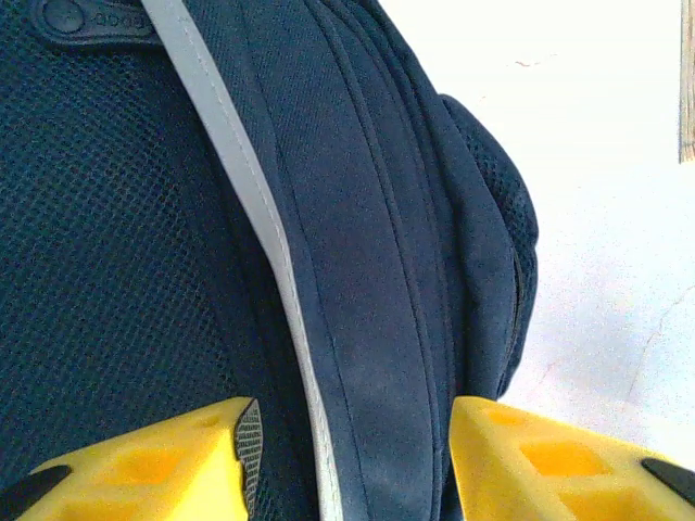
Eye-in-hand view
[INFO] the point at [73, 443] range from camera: 0.091m.
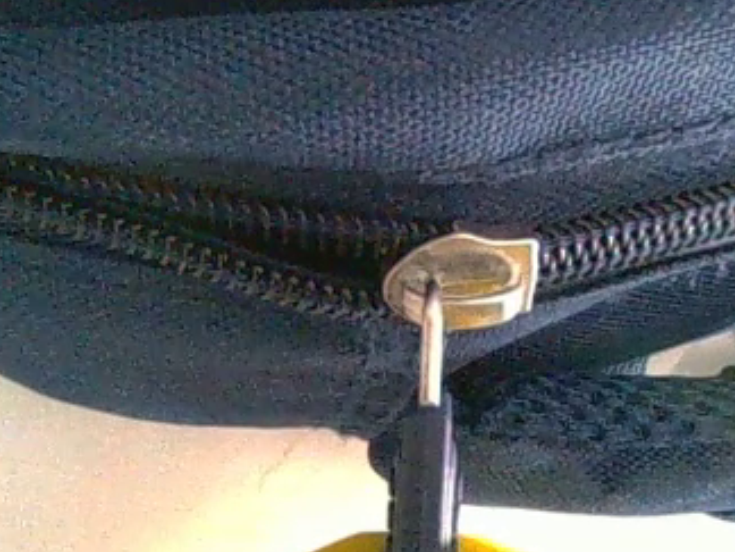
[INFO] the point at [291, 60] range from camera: 0.085m.
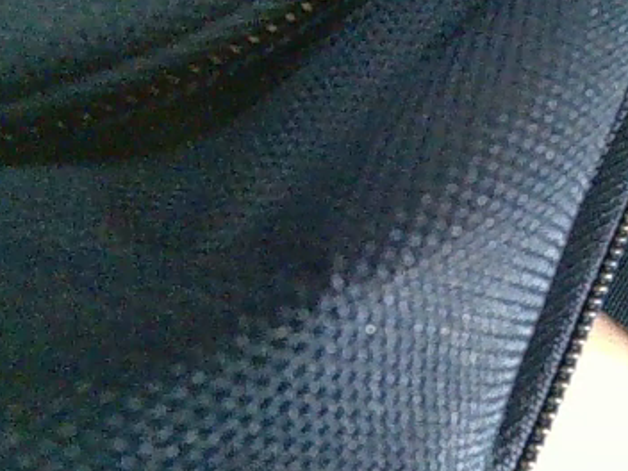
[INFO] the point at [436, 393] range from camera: 0.075m.
